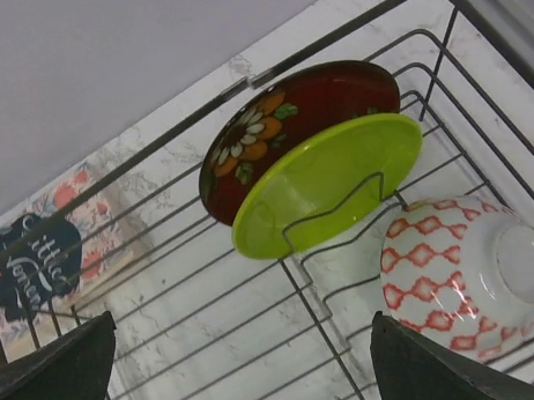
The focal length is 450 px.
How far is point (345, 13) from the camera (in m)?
0.442
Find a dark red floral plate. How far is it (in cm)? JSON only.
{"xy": [331, 94], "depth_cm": 29.5}
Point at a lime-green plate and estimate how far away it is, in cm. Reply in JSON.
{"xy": [331, 178], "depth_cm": 29.7}
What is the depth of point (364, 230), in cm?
38.6
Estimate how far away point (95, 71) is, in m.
0.400
